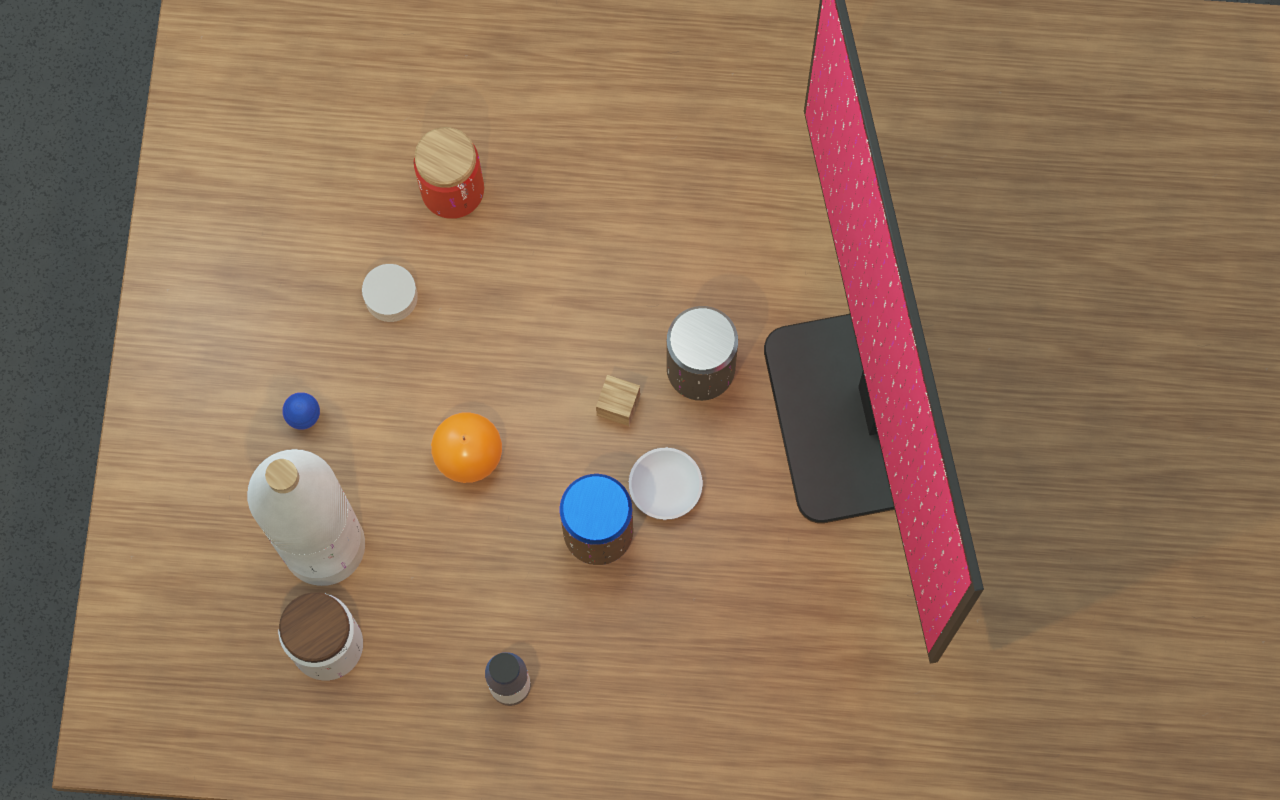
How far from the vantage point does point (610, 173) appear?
9.097 ft

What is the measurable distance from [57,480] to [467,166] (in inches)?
47.16

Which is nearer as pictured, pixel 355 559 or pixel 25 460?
pixel 355 559

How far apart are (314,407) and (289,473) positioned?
313 millimetres

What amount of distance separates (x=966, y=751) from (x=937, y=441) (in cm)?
54.3

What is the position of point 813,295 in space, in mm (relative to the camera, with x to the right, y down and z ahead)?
(188, -113, 2733)

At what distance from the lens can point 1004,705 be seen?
2612 mm

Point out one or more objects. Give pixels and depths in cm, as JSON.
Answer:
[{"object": "ball", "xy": [301, 410], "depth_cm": 266.2}, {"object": "jar", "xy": [448, 173], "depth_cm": 265.9}]

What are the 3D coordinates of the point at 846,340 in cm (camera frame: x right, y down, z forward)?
(22.2, -6.4, 270.9)

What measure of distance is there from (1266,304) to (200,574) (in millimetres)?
1178

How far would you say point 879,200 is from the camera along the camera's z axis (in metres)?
2.241

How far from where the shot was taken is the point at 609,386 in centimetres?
266.9

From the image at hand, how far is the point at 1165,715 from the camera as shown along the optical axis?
102.70 inches

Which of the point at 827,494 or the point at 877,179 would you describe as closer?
the point at 877,179

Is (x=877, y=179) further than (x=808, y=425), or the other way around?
(x=808, y=425)

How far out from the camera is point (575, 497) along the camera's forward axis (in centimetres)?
256.2

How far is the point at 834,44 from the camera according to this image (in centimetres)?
233.2

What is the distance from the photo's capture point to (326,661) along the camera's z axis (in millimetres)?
2536
